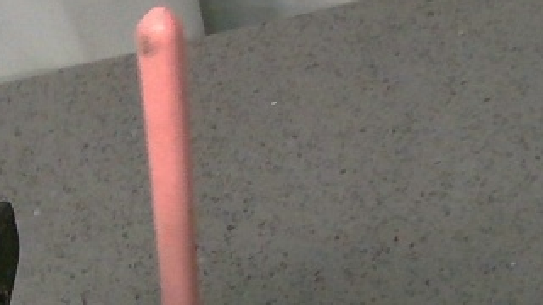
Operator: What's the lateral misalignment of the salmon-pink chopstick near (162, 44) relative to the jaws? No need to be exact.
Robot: Probably 2 cm to the left.
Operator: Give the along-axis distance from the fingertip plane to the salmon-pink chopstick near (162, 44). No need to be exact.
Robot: About 2 cm, forward only.
